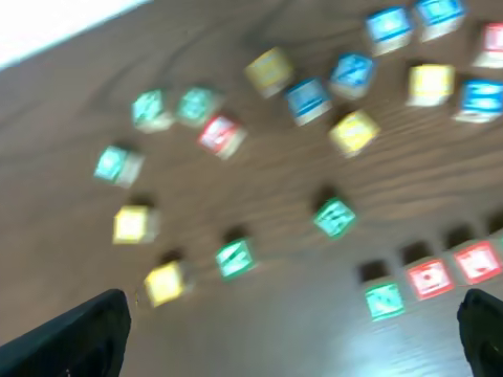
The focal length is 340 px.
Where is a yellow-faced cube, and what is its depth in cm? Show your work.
Pixel: (354, 131)
Endpoints: (342, 119), (366, 144)
Apparent size = sqrt((366 - 342)^2 + (144 - 119)^2) = 35 px
Physical size ≈ 3.4 cm
Distance from the camera = focal length * physical size / apparent size = 340 * 3.4 / 35 = 33.0 cm
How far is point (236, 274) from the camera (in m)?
0.330
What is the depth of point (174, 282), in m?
0.336
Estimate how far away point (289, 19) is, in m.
0.384
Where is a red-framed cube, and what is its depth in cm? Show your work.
Pixel: (429, 276)
Endpoints: (412, 285), (446, 270)
Apparent size = sqrt((446 - 412)^2 + (285 - 270)^2) = 37 px
Physical size ≈ 3.4 cm
Distance from the camera = focal length * physical size / apparent size = 340 * 3.4 / 37 = 31.2 cm
